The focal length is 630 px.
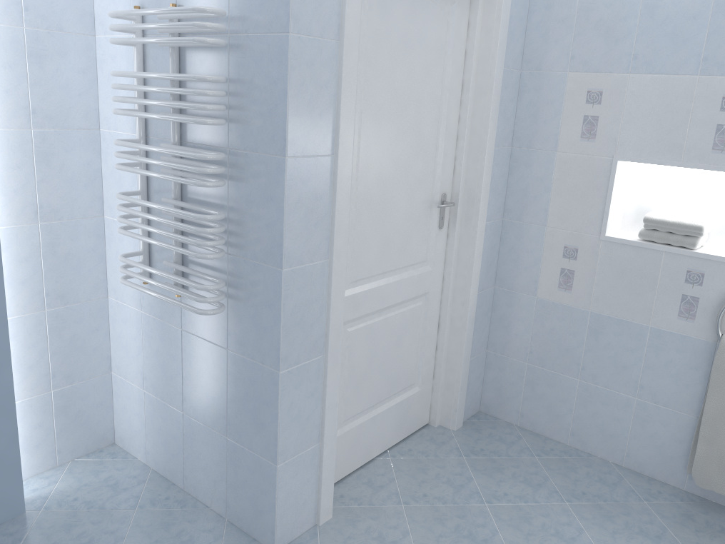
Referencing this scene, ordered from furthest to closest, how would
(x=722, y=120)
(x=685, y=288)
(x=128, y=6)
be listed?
(x=685, y=288) > (x=722, y=120) > (x=128, y=6)

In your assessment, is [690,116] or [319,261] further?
[690,116]

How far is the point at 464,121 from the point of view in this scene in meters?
2.68

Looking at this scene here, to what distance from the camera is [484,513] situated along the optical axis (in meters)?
2.43

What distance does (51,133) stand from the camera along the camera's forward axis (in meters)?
2.26

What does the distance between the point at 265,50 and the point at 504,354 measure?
193cm

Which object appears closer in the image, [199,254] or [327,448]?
[199,254]

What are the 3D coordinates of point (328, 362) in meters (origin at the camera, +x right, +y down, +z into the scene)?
(-0.11, 0.30, 2.13)

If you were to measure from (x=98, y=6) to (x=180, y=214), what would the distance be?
921 mm

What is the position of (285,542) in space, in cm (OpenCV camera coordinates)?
(-27, 94, 219)

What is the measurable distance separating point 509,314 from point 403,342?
0.62m

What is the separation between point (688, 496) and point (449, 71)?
2015mm

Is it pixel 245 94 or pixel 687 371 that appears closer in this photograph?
pixel 245 94

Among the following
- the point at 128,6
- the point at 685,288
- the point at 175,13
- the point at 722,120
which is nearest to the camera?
the point at 175,13

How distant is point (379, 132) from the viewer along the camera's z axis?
90.5 inches

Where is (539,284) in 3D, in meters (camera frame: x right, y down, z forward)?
(0.82, 0.06, 2.92)

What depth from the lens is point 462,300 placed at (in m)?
2.88

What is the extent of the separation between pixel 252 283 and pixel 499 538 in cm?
130

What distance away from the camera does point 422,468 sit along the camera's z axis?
8.87ft

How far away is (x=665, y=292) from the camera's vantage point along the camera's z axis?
258 cm

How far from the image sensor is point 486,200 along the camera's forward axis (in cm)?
277

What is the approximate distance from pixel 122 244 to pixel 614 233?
204 centimetres

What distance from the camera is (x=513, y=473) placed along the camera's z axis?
8.90 feet
